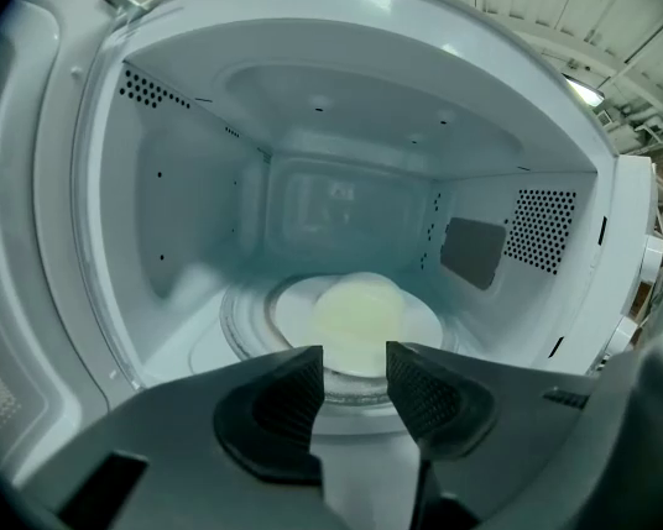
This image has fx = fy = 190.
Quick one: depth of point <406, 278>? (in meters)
Approx. 0.305 m
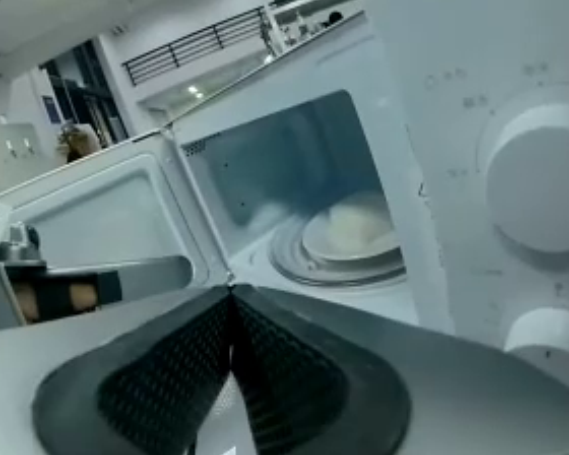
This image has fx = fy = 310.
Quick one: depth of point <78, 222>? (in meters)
Approx. 0.313 m
